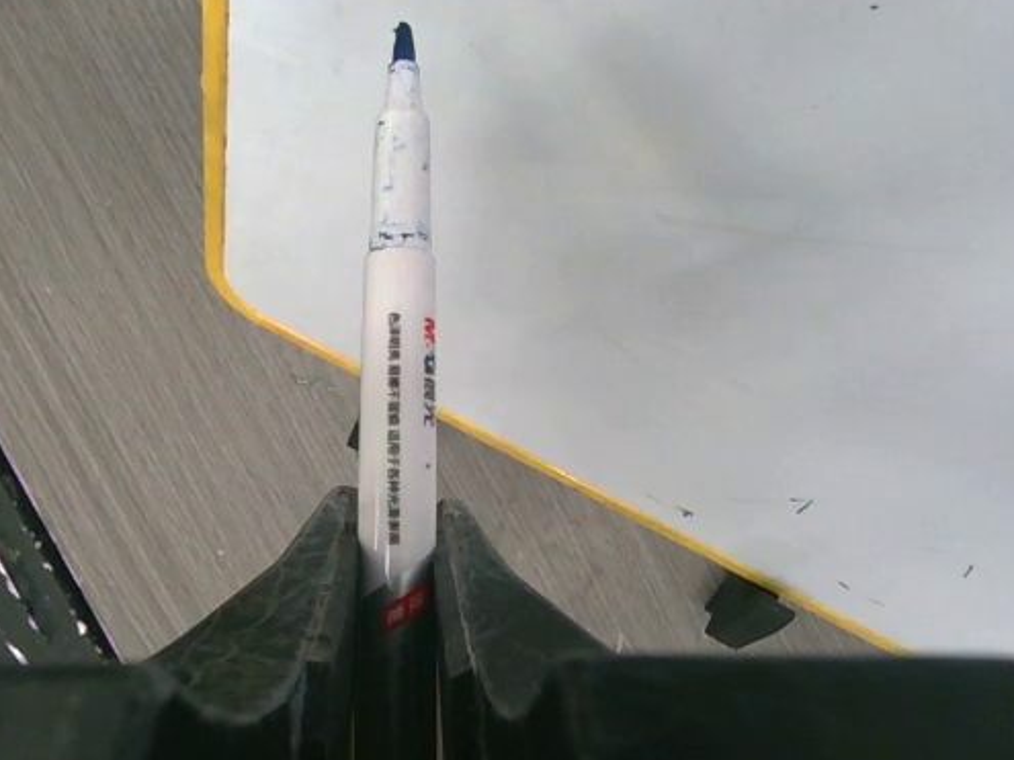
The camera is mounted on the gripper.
Depth-wise, of the whiteboard and the white marker at (398, 336), the nearer is the white marker.
The real-world length of the white marker at (398, 336) comes to approximately 8.1 centimeters.
